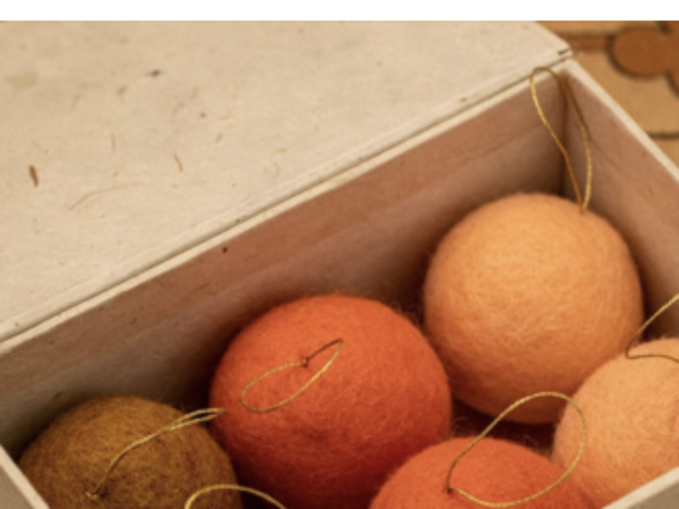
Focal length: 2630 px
* **true width of the felt ball at pixel (333, 409):** 5.7 centimetres.
